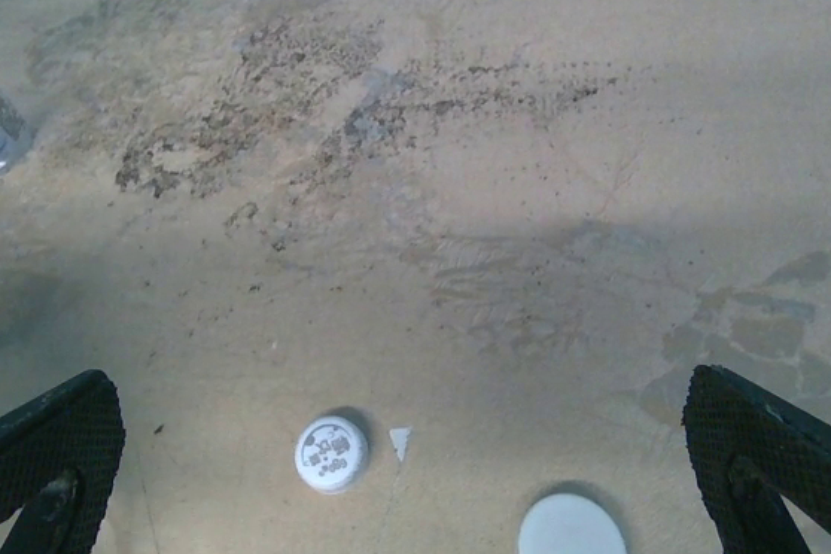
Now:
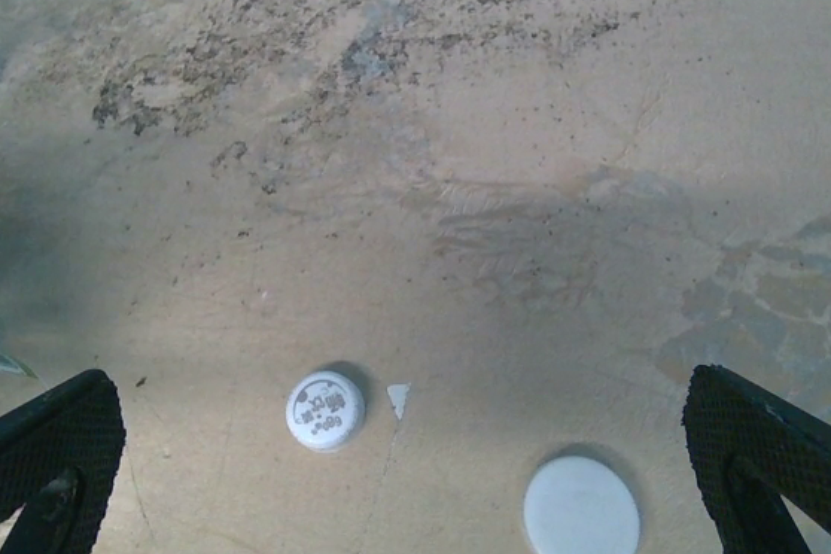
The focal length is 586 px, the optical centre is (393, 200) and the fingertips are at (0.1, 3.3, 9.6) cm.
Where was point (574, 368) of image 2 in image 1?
[563, 410]
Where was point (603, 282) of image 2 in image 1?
[589, 328]
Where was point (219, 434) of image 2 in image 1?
[232, 478]
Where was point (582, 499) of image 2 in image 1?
[573, 535]
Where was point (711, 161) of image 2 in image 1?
[685, 214]
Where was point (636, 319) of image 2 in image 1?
[620, 362]
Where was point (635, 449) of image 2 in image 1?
[621, 486]
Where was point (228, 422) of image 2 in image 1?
[240, 466]
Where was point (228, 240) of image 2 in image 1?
[241, 294]
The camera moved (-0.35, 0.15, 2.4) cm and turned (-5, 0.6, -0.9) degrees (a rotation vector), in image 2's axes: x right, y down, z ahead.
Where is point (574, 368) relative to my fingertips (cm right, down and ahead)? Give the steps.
Same point in image 1: (563, 410)
Lens distortion: small
With the camera's turn undone = (563, 410) rotated by (5, -0.6, 0.9) degrees = (549, 356)
Parallax in x = 549 - 574 = -25 px
Pixels from centre = 549 - 393 = 156 px
Depth = (focal length * move right - pixels from centre * move ahead) / parallax = (586 * (-0.35) - 156 * 2.4) / (-25) = (-205.1 - 374.4) / (-25) = -579.5 / (-25) = 23.2 cm
Right of the camera = (x - centre x) * depth / focal length = (574 - 393) * 23.2 / 586 = 7.2 cm
Down from the camera = (y - centre y) * depth / focal length = (368 - 200) * 23.2 / 586 = 6.7 cm
Offset = (right, down, depth) - fingertips = (7.2, 6.7, 23.2) - (0.1, 3.3, 9.6) = (7.1, 3.4, 13.6) cm
Would the fingertips close on that exact spot? no
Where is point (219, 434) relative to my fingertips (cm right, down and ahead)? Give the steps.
Same point in image 1: (232, 478)
Lens distortion: small
With the camera's turn undone = (232, 478) rotated by (5, -0.6, 0.9) degrees = (228, 416)
Parallax in y = 416 - 434 = -18 px
Pixels from centre = 416 - 200 = 216 px
Depth = (focal length * move down - pixels from centre * move ahead) / parallax = (586 * 0.15 - 216 * 2.4) / (-18) = (87.9 - 518.4) / (-18) = -430.5 / (-18) = 23.9 cm
Right of the camera = (x - centre x) * depth / focal length = (219 - 393) * 23.9 / 586 = -7.1 cm
Down from the camera = (y - centre y) * depth / focal length = (434 - 200) * 23.9 / 586 = 9.5 cm
Offset = (right, down, depth) - fingertips = (-7.1, 9.5, 23.9) - (0.1, 3.3, 9.6) = (-7.2, 6.2, 14.3) cm
Would the fingertips close on that exact spot? no
